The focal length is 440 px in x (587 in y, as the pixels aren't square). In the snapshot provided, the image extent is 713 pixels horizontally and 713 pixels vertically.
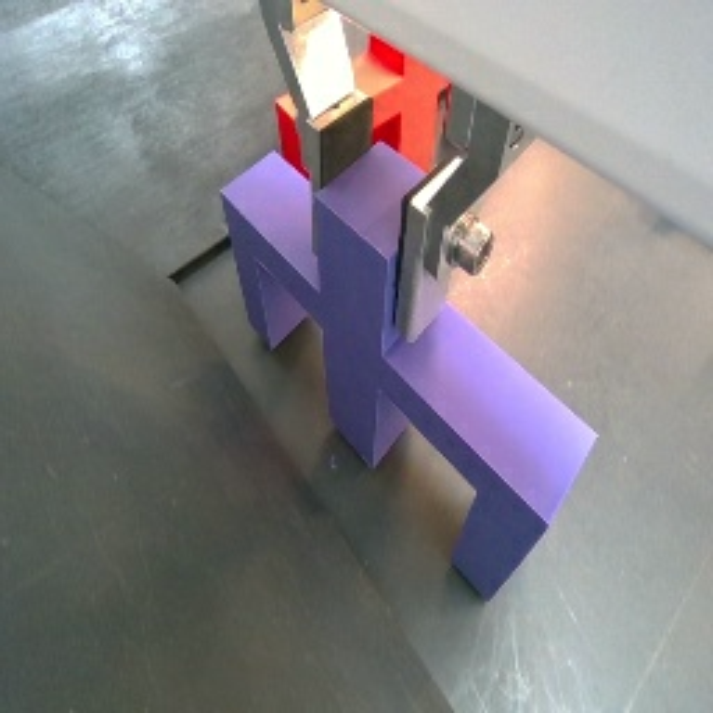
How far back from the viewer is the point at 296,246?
6.97 inches

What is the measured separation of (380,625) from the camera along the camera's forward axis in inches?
6.29

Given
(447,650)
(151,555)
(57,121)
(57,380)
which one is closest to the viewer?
(151,555)

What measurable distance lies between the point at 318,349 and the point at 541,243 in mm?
150

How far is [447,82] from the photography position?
0.857 ft

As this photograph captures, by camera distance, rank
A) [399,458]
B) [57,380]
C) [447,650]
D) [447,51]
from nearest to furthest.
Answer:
[447,51]
[57,380]
[447,650]
[399,458]

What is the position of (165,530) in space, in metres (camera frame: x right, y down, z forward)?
(-0.054, 0.038, 0.127)

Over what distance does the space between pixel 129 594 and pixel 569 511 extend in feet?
0.581

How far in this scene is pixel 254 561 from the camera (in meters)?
0.142

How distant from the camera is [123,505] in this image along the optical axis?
0.124 m

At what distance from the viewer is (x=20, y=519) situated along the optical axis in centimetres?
10.2

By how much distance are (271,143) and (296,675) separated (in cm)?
23.5

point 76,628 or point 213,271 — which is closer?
point 76,628

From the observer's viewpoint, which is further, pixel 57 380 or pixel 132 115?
pixel 132 115

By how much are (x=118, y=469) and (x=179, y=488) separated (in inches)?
0.77

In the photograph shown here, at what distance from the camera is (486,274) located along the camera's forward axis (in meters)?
0.261

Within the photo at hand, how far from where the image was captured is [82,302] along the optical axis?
7.06 inches

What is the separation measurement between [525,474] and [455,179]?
71 mm

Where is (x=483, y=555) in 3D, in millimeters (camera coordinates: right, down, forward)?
(51, 56, 166)

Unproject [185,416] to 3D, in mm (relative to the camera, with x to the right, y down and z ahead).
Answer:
(-64, 17, 171)

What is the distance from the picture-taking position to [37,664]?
8.6 cm

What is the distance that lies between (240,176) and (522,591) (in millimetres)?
182
